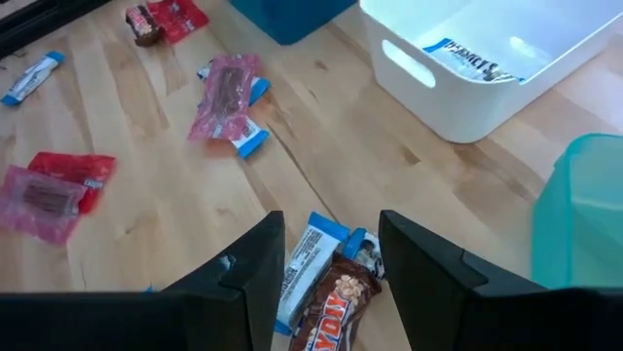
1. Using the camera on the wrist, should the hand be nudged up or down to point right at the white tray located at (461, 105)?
up
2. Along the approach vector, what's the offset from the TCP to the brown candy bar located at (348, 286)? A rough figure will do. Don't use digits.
three inches
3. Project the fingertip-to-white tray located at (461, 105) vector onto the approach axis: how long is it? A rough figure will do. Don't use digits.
five inches
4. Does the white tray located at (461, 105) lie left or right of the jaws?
right
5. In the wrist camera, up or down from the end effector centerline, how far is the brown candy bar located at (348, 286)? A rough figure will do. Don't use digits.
down: three inches
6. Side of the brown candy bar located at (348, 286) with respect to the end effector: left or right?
right
